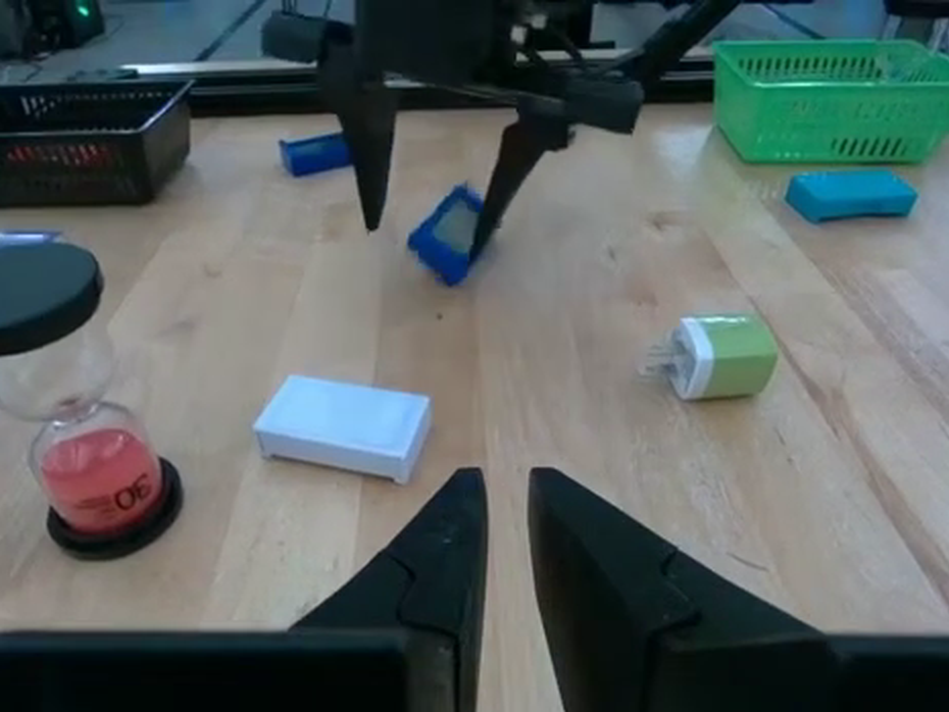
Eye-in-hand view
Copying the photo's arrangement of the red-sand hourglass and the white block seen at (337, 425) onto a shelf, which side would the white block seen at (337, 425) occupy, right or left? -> right
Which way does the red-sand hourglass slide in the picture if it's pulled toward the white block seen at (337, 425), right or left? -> right
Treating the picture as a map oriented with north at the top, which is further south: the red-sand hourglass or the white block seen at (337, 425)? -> the white block
